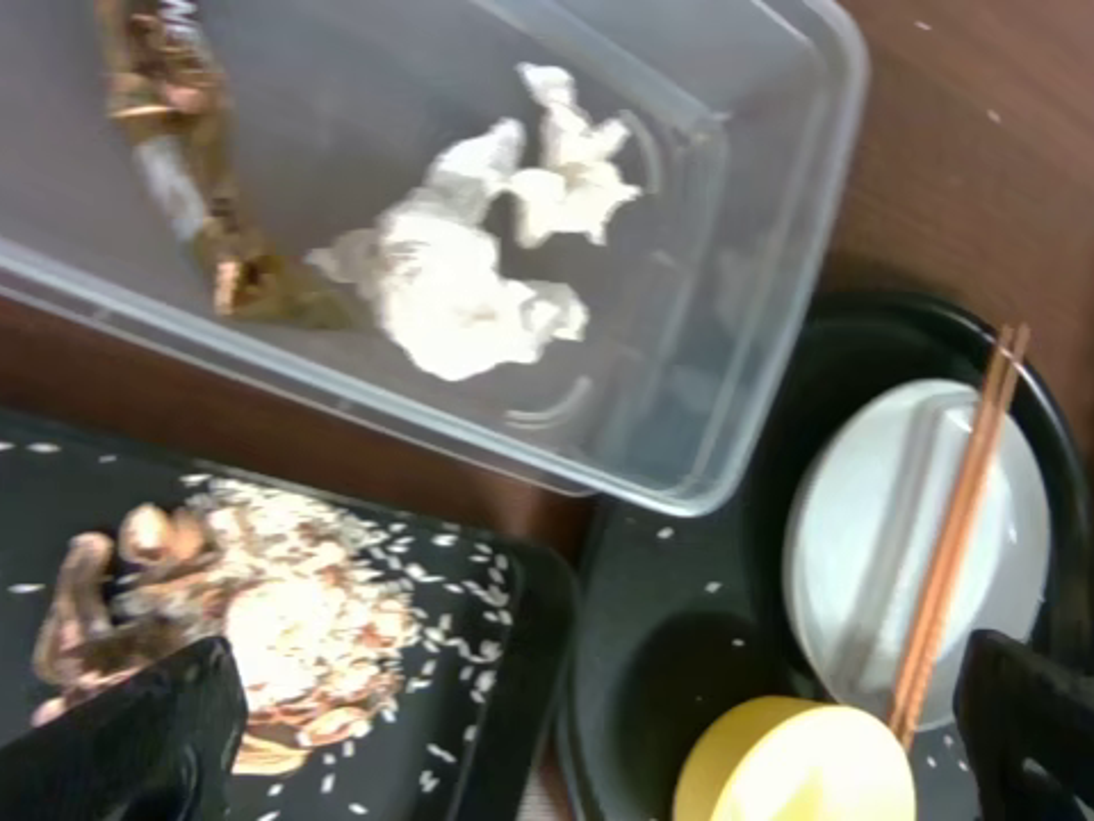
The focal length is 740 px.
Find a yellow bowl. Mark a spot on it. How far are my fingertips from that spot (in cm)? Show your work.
Where the fingertips would meet: at (597, 674), depth ≈ 9.5 cm
Yellow bowl: at (794, 760), depth ≈ 33.2 cm
Ahead = object depth - fingertip depth = 33.2 - 9.5 = 23.7 cm
Right of the fingertips ≈ 8.6 cm
Down from the fingertips ≈ 12.3 cm
Distance = sqrt(ahead^2 + right^2 + down^2) = sqrt(23.7^2 + 8.6^2 + 12.3^2) = 28.1 cm
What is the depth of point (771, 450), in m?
0.37
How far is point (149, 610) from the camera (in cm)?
25.3
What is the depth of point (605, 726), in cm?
33.8
